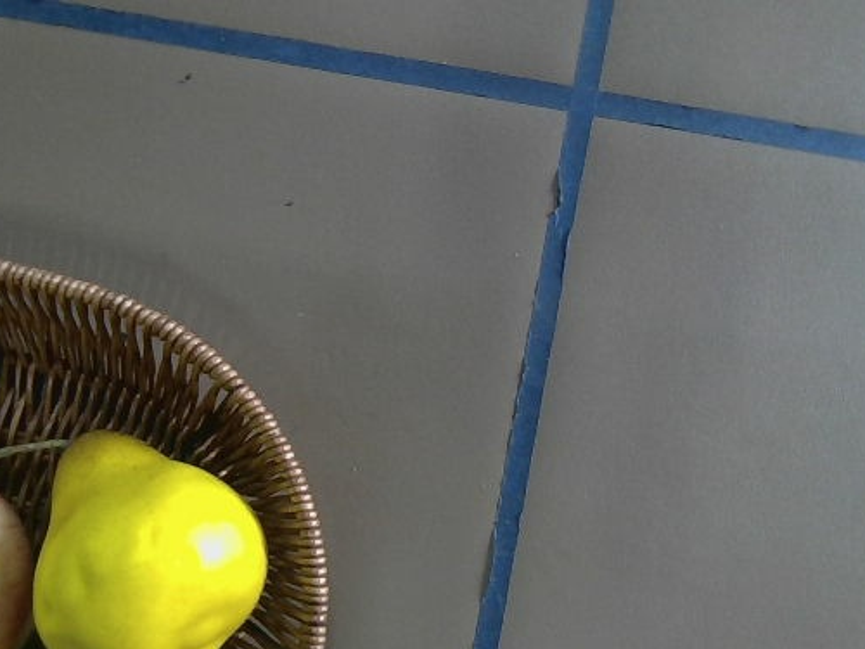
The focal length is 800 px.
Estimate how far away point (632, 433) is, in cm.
32.5
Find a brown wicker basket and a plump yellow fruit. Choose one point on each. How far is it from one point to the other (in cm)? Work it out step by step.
Brown wicker basket: pixel (68, 355), depth ≈ 30.6 cm
Plump yellow fruit: pixel (153, 558), depth ≈ 25.1 cm
Gap in the image plane ≈ 8.6 cm
Depth gap = 30.6 - 25.1 = 5.5 cm
Total distance = √(gap in the image plane² + depth gap²) = √(8.6² + 5.5²) = 10.2 cm
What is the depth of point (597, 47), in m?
0.319
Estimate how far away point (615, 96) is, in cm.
32.0
